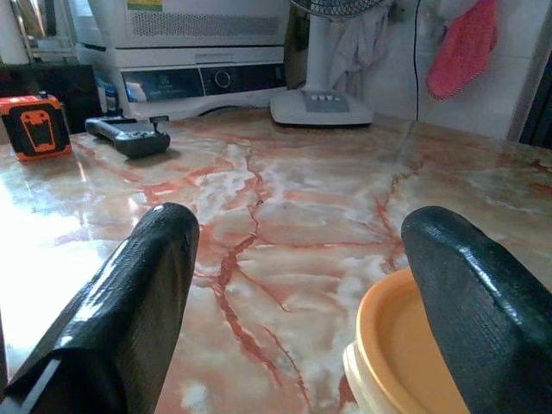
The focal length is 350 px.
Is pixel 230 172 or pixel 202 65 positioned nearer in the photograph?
pixel 230 172

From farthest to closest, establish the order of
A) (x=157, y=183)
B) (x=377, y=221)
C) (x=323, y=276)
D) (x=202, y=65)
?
(x=202, y=65) > (x=157, y=183) > (x=377, y=221) > (x=323, y=276)

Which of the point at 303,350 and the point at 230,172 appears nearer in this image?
the point at 303,350

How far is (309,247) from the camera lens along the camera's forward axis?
0.37m

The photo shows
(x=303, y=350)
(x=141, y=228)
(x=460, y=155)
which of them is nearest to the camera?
(x=141, y=228)

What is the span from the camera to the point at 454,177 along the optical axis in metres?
0.54

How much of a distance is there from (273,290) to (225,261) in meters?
0.06

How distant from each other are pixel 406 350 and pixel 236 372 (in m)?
0.12

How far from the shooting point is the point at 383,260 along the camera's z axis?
13.59 inches

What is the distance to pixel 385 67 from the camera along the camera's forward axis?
1001 millimetres

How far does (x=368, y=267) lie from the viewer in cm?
33.5

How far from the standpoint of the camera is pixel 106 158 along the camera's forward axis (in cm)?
57.9

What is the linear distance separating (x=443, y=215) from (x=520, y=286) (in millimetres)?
33

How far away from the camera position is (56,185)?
480 millimetres

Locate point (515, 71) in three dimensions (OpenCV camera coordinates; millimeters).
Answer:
(548, -320, 802)

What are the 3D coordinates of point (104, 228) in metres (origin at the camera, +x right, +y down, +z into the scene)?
(-0.193, 0.023, 0.380)

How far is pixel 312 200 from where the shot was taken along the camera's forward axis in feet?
1.50

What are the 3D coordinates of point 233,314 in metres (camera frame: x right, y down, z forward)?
(-0.038, 0.086, 0.282)

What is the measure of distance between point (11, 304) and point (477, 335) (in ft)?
1.10

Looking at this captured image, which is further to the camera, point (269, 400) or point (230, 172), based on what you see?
point (230, 172)

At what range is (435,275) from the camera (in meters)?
0.08

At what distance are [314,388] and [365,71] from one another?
3.320ft

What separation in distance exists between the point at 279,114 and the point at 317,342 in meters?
0.60
